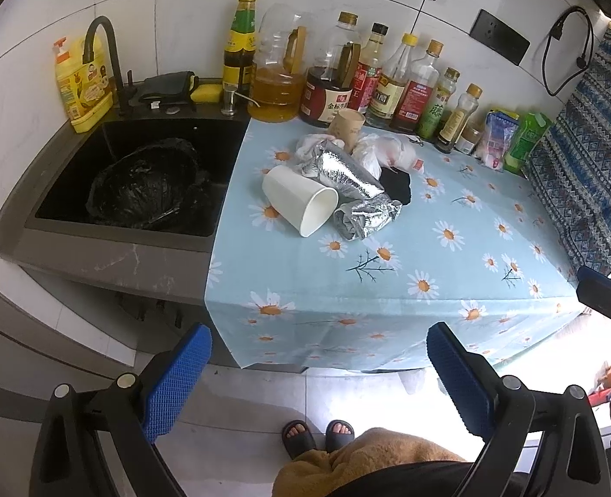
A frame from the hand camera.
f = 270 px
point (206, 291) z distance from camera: 30.8 cm.
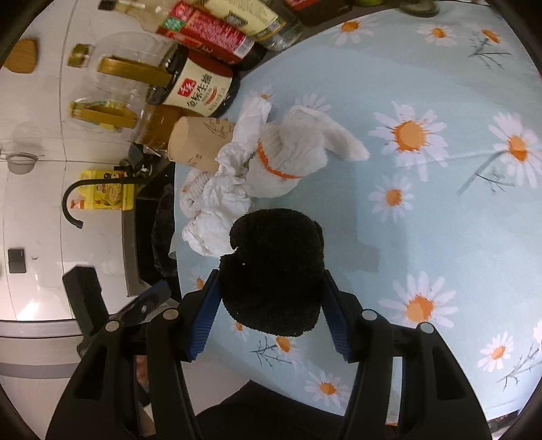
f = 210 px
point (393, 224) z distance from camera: 13.7 cm.
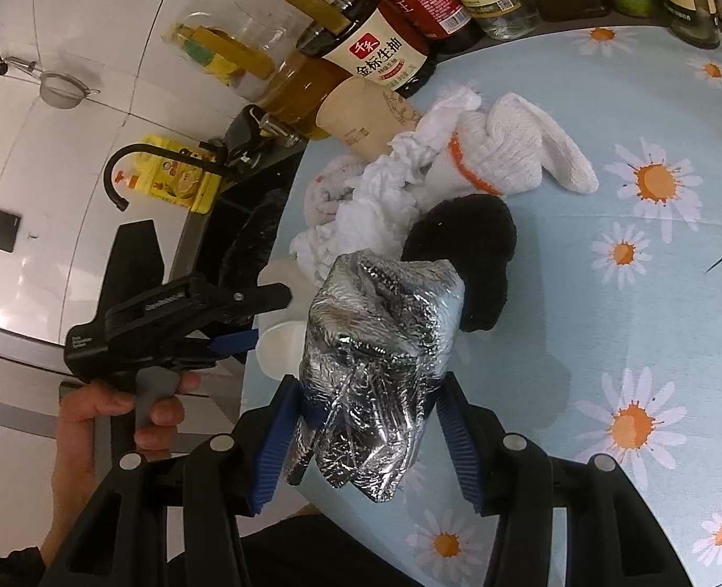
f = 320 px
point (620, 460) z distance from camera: 10.4 cm.
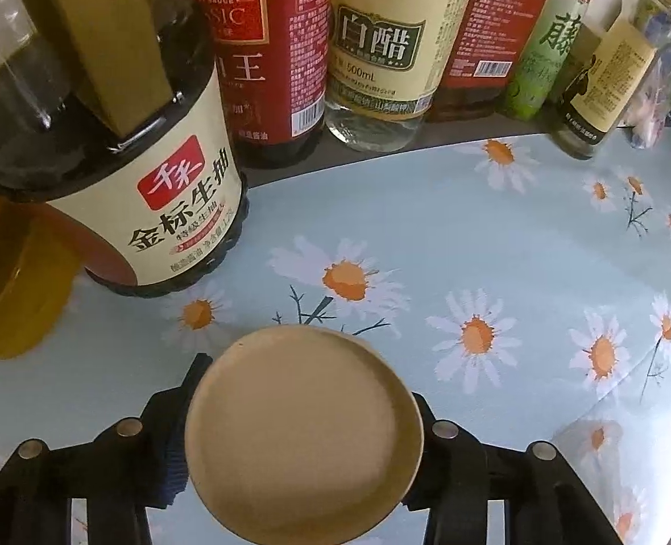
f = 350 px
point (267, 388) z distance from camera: 7.1 cm.
